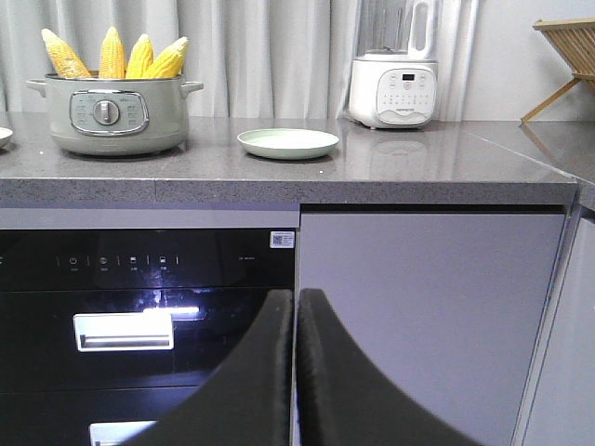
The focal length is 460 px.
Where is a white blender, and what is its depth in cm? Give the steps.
Position in the image: (395, 65)
Opposite edges: (353, 62), (437, 65)
Size in pixels = sqrt((437 - 353)^2 + (65 - 62)^2) = 84 px
Real size: about 20.4 cm
Distance = focal length * real size / size in pixels = 460 * 20.4 / 84 = 111.7 cm
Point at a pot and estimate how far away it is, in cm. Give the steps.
Position in the image: (99, 116)
Opposite edges: (113, 155), (114, 80)
Size in pixels = sqrt((114 - 113)^2 + (155 - 80)^2) = 75 px
Real size: about 12.1 cm
Distance = focal length * real size / size in pixels = 460 * 12.1 / 75 = 74.2 cm
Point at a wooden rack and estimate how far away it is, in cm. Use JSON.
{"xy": [571, 37], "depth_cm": 112.8}
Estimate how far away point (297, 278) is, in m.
0.79
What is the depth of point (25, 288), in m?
0.76
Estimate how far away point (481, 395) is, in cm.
91.2
